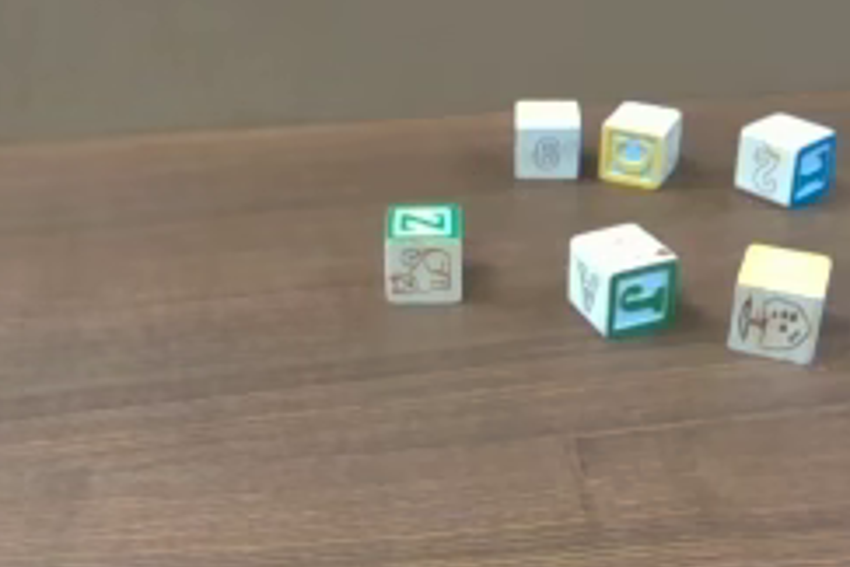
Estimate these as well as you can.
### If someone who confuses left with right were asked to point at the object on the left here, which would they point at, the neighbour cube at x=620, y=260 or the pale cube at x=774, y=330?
the pale cube

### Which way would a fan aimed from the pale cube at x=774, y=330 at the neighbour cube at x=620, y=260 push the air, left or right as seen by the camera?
left

